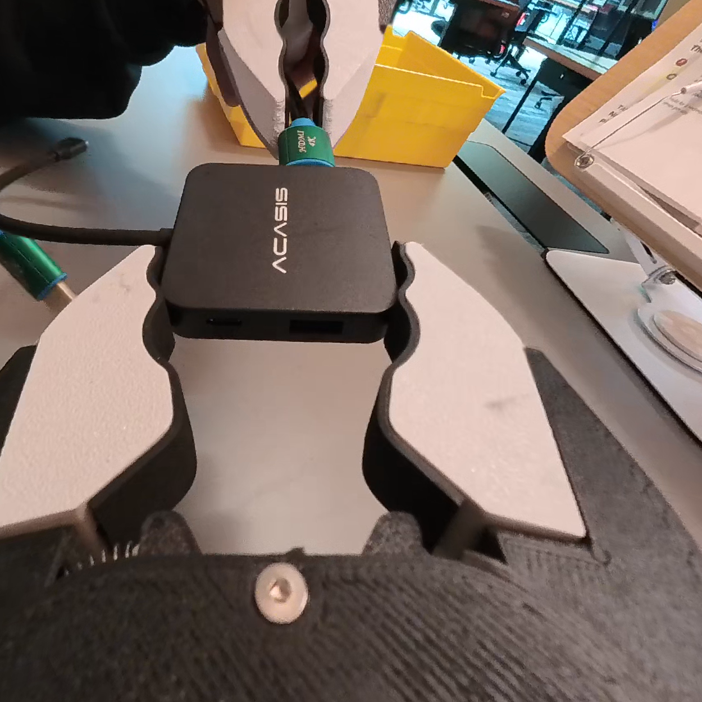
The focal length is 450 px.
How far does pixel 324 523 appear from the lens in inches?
8.43

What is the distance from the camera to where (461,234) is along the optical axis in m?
0.45

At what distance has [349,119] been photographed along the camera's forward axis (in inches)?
6.69

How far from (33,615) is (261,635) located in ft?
0.08

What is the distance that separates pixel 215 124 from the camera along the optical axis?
0.43 metres

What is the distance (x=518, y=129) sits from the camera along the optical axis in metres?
3.61

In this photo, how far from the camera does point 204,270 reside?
4.27 inches

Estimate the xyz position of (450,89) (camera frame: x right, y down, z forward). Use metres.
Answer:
(0.098, -0.269, 0.442)

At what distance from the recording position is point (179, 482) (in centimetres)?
7.7

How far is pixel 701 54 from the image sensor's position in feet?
1.13

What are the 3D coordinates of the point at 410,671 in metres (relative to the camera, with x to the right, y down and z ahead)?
(0.005, 0.030, 0.052)

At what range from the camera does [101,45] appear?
0.766ft

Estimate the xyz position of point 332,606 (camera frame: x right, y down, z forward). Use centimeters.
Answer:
(-0.3, 2.7, 5.4)
